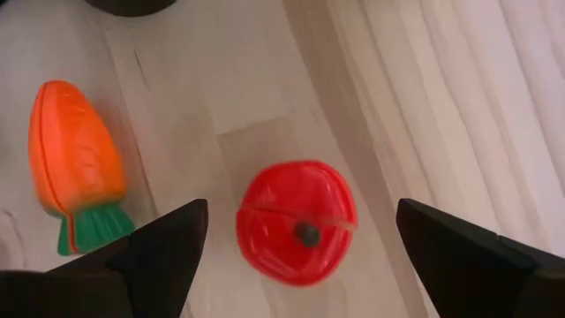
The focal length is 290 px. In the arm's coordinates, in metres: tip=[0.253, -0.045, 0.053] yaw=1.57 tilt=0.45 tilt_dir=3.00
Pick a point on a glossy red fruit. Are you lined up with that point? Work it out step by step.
Glossy red fruit: at (297, 215)
Where the gripper would land: (303, 207)
Error right in the image ~ -0.003 m
Error up in the image ~ -0.003 m
Image right, in the arm's axes = (cos(yaw), sin(yaw)) = (cos(1.57), sin(1.57)) = (0.001, 1.000)
Image up, in the arm's axes = (-sin(yaw), cos(yaw)) = (-1.000, 0.001)
Move = error right * image right + error up * image up = -0.003 * (0.001, 1.000) + (-0.003) * (-1.000, 0.001) = (0.003, -0.003) m
Target = tip + move = (0.253, -0.045) + (0.003, -0.003) = (0.256, -0.048) m
Distance to move = sqrt(0.003**2 + (-0.003)**2) = 0.004 m
Lined up (within 0.02 m)? 0.004 < 0.02, so yes
